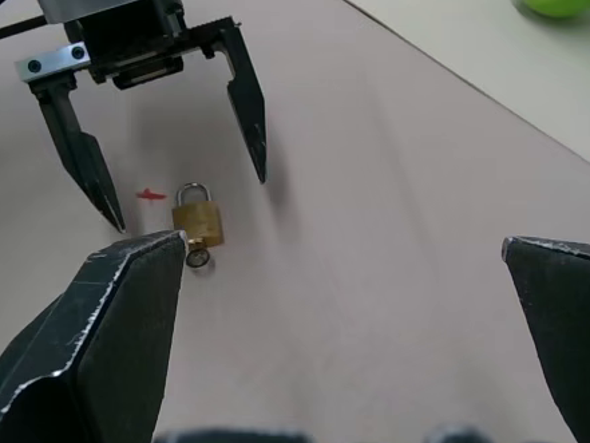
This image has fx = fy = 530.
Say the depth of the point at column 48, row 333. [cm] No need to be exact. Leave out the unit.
6

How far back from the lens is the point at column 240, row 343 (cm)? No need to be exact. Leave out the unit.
24

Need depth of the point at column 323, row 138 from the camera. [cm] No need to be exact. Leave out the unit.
31

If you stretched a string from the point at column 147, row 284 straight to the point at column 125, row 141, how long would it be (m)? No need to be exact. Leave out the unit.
0.24

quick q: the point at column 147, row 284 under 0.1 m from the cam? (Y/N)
Y

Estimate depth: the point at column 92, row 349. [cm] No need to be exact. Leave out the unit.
6

